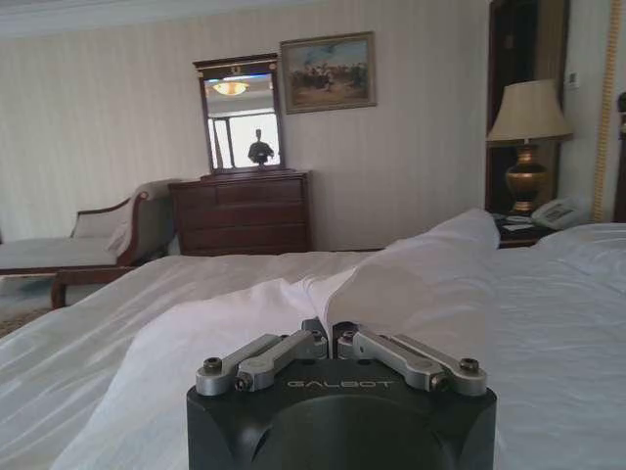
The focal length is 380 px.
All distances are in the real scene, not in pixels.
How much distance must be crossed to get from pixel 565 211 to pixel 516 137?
0.46 metres

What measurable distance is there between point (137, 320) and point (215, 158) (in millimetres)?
2662

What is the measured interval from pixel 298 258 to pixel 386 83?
2356mm

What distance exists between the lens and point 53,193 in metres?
3.82

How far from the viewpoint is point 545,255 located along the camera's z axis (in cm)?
154.0

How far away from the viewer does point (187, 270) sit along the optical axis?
149.9 centimetres

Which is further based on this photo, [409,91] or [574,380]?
[409,91]

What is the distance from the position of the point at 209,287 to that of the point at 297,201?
1913mm

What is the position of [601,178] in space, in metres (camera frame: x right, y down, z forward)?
(1.433, -0.292, 1.862)

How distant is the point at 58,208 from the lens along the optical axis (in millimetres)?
3848

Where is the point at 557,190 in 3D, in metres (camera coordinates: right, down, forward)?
(1.482, -0.285, 2.270)

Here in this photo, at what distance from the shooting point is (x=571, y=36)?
2.05m

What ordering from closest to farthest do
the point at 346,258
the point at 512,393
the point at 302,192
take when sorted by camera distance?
the point at 512,393, the point at 346,258, the point at 302,192

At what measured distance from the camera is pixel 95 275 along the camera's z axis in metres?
1.84

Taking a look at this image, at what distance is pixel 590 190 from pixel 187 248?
9.377ft

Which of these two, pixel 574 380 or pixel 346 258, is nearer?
pixel 574 380

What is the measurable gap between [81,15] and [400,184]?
324.9cm

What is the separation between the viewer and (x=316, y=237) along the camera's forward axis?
370.8 centimetres

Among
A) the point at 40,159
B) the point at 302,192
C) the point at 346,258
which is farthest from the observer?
the point at 40,159

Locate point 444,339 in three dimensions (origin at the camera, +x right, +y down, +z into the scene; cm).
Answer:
(22.8, 17.0, 64.3)

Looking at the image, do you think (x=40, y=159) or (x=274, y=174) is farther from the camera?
(x=40, y=159)

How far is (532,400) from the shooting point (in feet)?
2.34

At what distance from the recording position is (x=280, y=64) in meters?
3.35
